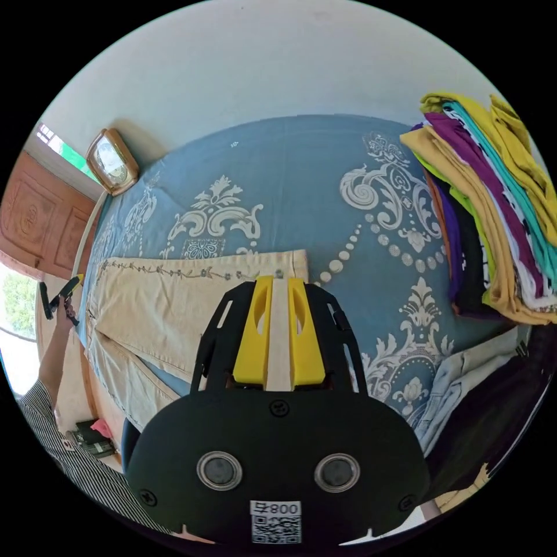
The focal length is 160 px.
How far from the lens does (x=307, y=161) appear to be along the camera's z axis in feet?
1.011

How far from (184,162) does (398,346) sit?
800mm

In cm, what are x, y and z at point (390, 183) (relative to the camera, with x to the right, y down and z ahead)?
(22.7, -20.8, 25.3)

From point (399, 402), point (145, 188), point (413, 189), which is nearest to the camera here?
point (399, 402)

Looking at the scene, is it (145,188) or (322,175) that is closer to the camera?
(322,175)

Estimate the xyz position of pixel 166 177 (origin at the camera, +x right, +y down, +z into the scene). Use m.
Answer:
(-0.437, -0.407, 0.456)

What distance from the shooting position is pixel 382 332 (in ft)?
0.685

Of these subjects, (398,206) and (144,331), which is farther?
(144,331)

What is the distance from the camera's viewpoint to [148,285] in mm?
352

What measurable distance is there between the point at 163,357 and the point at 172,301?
0.436 ft

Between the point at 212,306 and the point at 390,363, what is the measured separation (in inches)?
12.43

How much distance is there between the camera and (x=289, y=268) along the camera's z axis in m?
0.266

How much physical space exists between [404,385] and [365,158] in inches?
17.82

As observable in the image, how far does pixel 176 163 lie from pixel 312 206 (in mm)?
596

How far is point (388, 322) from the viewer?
21.0 cm

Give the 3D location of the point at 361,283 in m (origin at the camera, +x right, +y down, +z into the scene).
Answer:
(0.126, -0.001, 0.233)

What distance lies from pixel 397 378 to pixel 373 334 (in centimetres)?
8.5

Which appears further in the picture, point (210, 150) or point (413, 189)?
point (210, 150)

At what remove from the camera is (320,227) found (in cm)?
27.0

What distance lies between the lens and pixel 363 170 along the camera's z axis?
0.271 m

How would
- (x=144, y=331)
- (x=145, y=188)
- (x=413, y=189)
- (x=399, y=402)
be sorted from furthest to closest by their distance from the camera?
1. (x=145, y=188)
2. (x=144, y=331)
3. (x=413, y=189)
4. (x=399, y=402)

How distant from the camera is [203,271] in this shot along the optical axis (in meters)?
0.311

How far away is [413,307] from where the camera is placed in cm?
20.3
